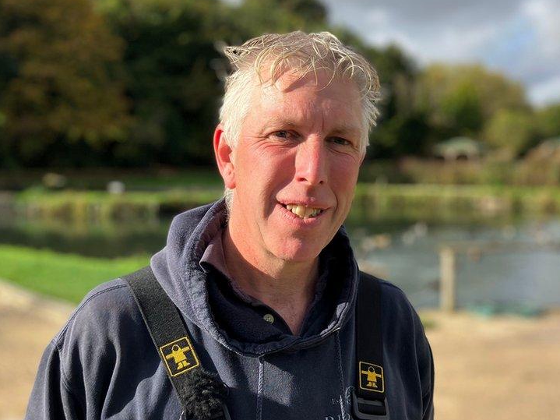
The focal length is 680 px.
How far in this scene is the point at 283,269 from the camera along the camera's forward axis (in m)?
1.35

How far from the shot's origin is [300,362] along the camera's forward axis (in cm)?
130

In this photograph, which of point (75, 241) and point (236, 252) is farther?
point (75, 241)

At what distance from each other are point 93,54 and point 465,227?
20.2 m

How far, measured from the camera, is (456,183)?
32.6m

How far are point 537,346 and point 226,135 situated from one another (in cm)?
692

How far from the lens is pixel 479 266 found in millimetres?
14120

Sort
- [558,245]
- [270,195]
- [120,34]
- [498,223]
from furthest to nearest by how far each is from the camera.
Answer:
[120,34]
[498,223]
[558,245]
[270,195]

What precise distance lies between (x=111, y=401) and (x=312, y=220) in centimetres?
51

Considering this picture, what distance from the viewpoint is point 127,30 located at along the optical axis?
1481 inches

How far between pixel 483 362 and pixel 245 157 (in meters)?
5.96

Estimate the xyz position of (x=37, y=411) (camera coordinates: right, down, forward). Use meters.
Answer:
(-0.48, 0.40, 1.35)

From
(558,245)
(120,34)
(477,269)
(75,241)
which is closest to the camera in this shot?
(558,245)

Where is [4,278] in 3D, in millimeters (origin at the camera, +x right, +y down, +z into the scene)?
(-3804, 946, 9322)

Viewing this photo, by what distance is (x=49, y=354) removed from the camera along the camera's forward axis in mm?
1326

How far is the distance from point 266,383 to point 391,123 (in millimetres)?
39972

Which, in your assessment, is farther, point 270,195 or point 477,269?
point 477,269

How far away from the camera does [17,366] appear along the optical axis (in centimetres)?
603

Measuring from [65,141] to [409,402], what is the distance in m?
35.0

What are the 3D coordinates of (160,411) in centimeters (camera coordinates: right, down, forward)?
(-22, 37, 125)

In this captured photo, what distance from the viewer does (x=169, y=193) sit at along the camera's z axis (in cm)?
2461

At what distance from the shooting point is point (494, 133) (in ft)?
140
